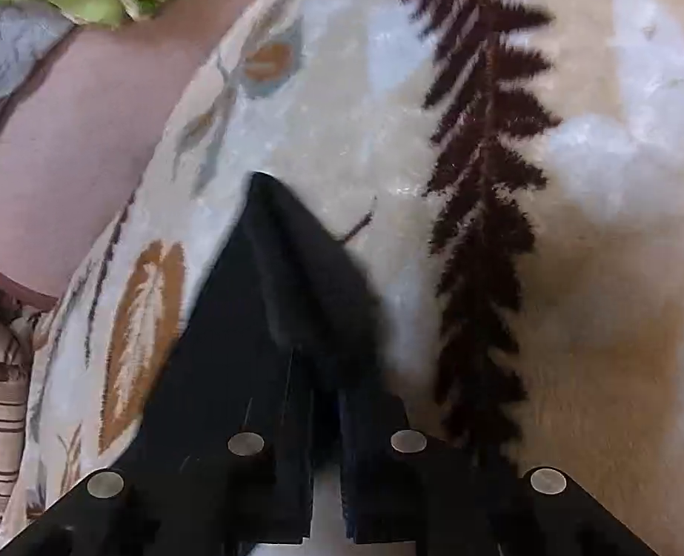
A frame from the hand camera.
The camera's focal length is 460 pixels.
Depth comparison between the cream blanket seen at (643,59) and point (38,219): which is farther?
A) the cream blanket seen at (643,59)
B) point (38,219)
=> B)
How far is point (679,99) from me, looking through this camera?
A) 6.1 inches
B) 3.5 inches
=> B)
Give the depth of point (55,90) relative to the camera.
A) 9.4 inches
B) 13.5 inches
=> B)
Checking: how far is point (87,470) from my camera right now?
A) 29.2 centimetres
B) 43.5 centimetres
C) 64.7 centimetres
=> A)
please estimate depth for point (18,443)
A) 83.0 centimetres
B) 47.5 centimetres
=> B)
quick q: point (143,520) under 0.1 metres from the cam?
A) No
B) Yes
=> B)
